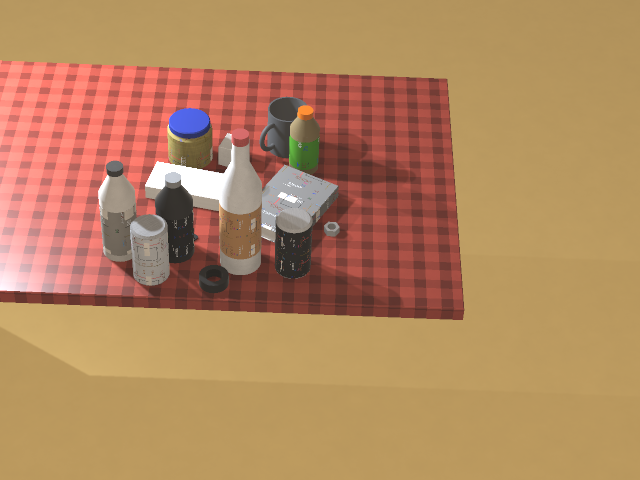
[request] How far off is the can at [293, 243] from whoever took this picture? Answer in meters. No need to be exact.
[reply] About 2.6m.
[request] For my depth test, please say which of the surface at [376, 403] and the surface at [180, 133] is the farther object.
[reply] The surface at [376, 403].
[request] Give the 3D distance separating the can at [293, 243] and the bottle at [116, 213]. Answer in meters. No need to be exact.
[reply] About 0.3m.
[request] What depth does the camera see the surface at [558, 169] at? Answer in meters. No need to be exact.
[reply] About 4.2m.
